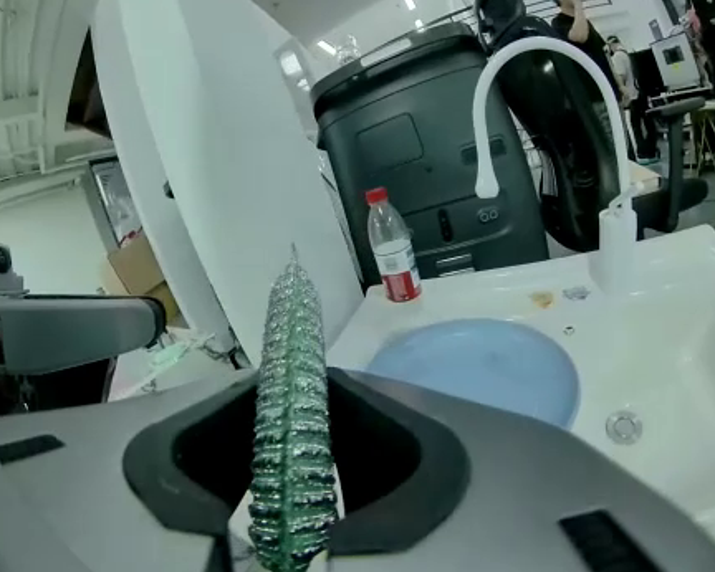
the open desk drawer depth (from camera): not in frame
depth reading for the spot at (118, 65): 23in
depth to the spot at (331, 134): 25in
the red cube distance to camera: not found
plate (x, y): (477, 374)
